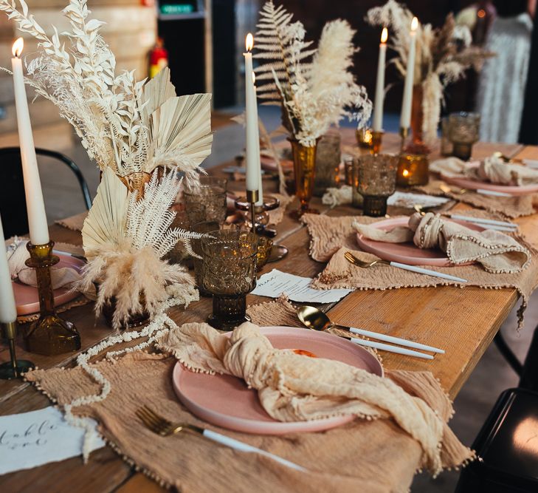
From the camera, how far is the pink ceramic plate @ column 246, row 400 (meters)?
1.196
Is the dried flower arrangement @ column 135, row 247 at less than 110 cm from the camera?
no
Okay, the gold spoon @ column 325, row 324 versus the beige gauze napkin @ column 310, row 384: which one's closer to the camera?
beige gauze napkin
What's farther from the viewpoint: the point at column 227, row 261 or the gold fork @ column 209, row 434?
point at column 227, row 261
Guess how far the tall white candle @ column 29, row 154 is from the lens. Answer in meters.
1.263
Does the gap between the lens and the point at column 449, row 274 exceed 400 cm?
no
